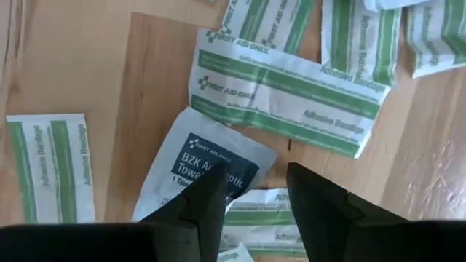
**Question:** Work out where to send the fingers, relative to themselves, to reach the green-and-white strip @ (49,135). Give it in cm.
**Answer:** Left: 9.7 centimetres, then up: 1.6 centimetres, then forward: 0.3 centimetres.

